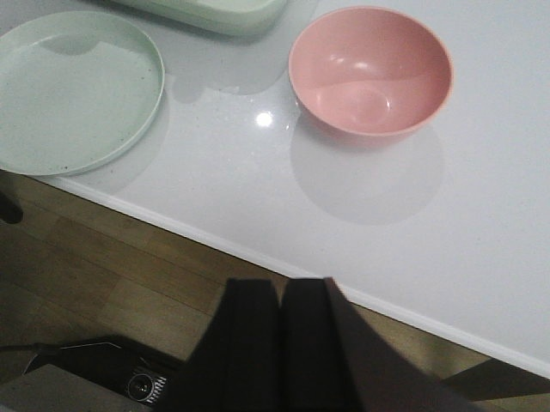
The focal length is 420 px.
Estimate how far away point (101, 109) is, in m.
0.40
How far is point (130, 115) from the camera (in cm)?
39.3
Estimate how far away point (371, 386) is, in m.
0.07
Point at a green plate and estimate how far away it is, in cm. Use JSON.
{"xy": [82, 72], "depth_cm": 41.5}
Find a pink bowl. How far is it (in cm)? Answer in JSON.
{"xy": [371, 72], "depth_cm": 40.0}
